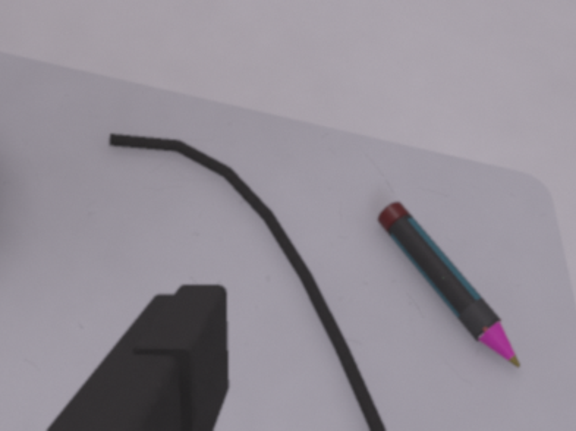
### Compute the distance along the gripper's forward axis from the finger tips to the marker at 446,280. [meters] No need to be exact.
Close to 0.15 meters.

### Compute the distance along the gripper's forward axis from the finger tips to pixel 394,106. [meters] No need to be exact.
Close to 0.25 meters.

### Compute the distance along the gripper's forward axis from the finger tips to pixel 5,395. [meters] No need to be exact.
Close to 0.08 meters.

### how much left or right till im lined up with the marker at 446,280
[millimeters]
29 millimeters to the right, more or less.

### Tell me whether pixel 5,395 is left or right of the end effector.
My answer: left.

